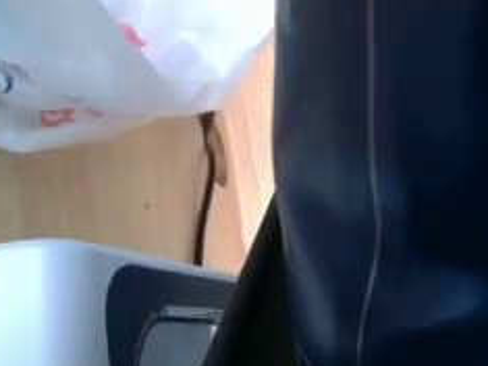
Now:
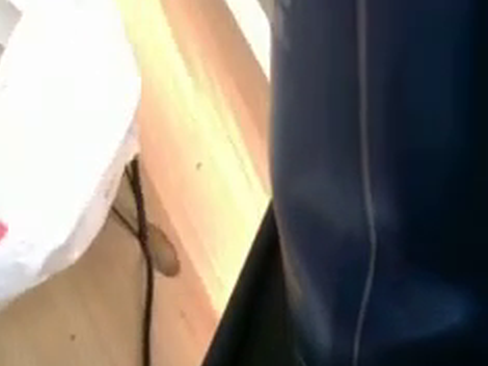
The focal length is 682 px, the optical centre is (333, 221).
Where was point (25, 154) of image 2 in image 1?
out of view
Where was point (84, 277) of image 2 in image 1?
[163, 152]
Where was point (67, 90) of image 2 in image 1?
out of view
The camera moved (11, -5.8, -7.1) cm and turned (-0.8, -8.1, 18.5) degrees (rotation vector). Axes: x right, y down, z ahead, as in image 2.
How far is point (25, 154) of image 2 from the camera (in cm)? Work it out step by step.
In image 1: out of view, so can't triangulate
Estimated depth ~ 36.8 cm
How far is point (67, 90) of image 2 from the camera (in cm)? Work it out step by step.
In image 1: out of view, so can't triangulate
Estimated depth ~ 37.9 cm
